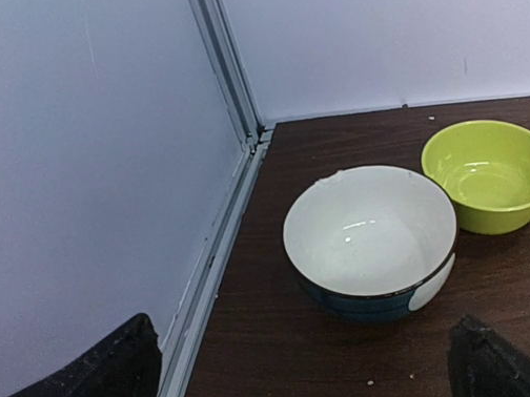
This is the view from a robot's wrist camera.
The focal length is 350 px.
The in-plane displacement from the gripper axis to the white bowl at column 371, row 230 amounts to 5 centimeters to the right and 7 centimeters down.
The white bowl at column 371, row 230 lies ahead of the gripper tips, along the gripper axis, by 15 centimeters.
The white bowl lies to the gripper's right.
